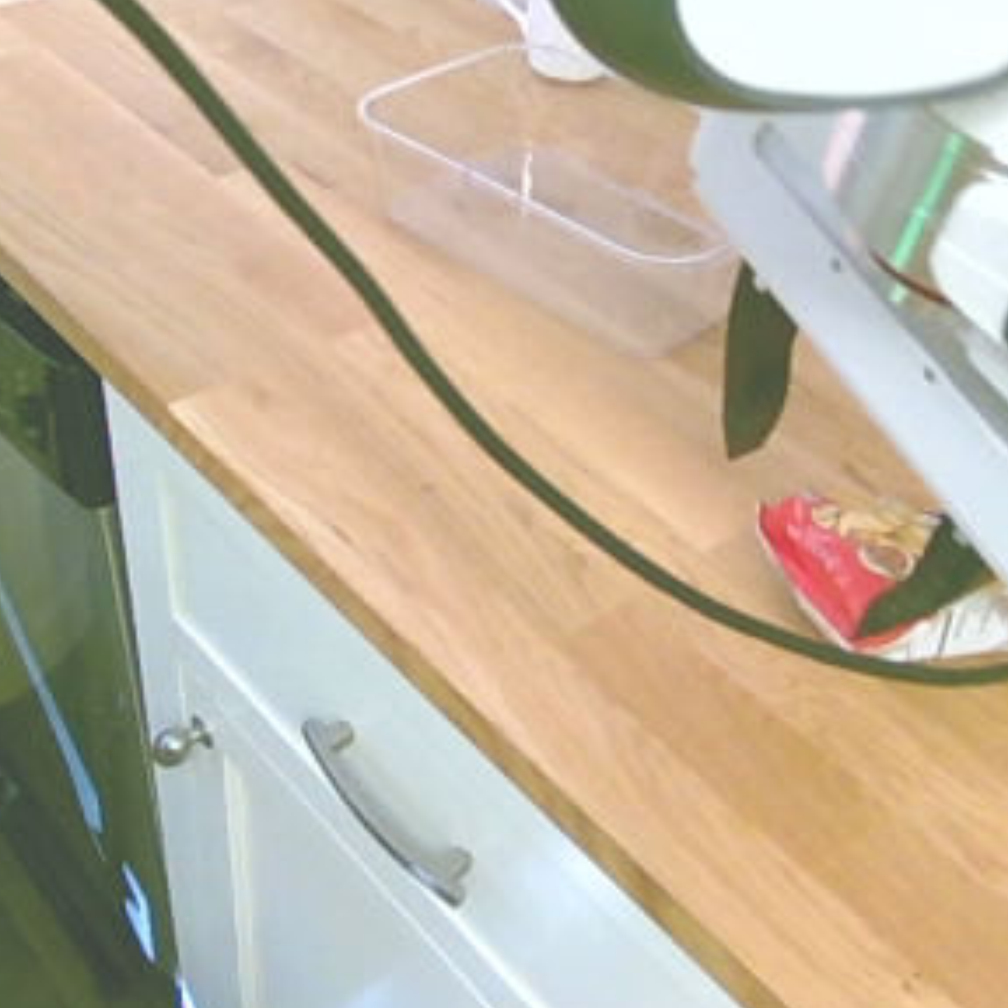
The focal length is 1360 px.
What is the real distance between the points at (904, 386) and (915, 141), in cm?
9.5
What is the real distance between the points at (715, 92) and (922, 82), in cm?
3.9
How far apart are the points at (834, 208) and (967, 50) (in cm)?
15.0
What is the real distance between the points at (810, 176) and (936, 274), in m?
0.084
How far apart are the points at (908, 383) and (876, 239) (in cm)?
6.3
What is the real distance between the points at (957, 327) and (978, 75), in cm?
12.4
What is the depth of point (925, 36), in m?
0.252
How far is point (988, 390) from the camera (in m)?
0.371
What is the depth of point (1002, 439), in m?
0.368
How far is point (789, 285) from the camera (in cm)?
43.3
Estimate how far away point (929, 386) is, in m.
0.388
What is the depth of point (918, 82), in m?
0.260
